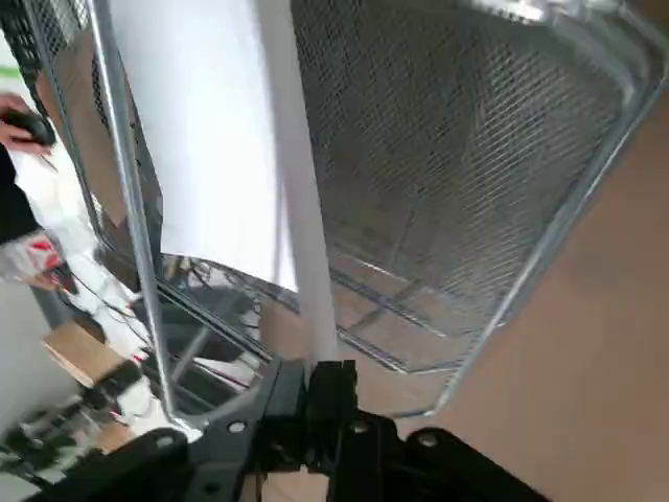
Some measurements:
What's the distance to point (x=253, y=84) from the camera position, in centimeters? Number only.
23.3
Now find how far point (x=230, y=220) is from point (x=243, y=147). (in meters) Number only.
0.067
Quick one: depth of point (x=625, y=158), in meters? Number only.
0.290
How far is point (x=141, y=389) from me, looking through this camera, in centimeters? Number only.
122.3
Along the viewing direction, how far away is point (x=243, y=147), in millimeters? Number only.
265
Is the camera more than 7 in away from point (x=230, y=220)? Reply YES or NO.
YES
